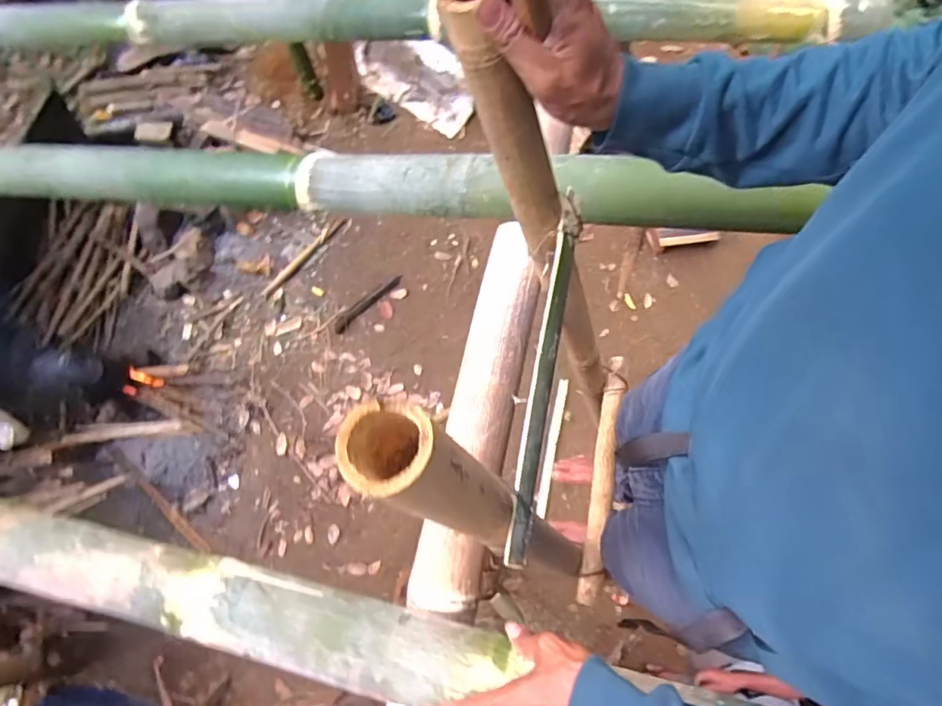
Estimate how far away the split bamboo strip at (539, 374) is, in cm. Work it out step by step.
Opposite edges: (566, 223), (515, 568)
Actual size ≈ 29.9 cm
Size in pixels = sqrt((566 - 515)^2 + (568 - 223)^2) = 349 px
Focal length ≈ 550 px
Depth = focal length * actual size / size in pixels = 550 * 29.9 / 349 = 47.1 cm
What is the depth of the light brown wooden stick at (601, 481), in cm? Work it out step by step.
Opposite edges: (619, 356), (587, 607)
Actual size ≈ 40.7 cm
Size in pixels = sqrt((619 - 587)^2 + (607 - 356)^2) = 253 px
Depth = focal length * actual size / size in pixels = 550 * 40.7 / 253 = 88.5 cm
